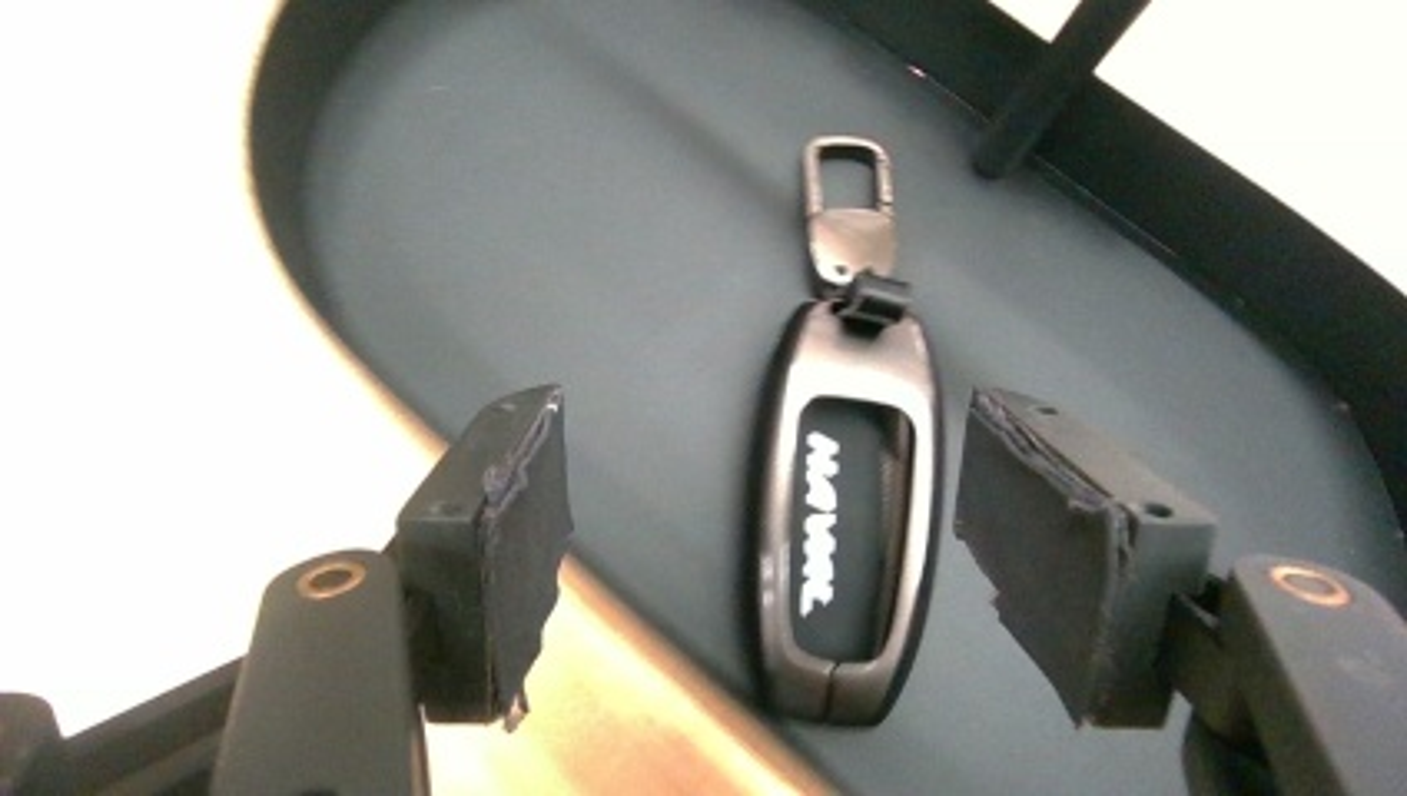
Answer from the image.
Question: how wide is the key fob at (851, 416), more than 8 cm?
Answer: nope

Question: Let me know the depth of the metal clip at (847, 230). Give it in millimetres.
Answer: about 180 mm

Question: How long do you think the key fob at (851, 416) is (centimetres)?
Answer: about 8.2 cm

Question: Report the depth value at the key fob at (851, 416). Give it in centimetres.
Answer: about 15.7 cm

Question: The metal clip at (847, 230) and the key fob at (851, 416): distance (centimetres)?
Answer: about 5.1 cm

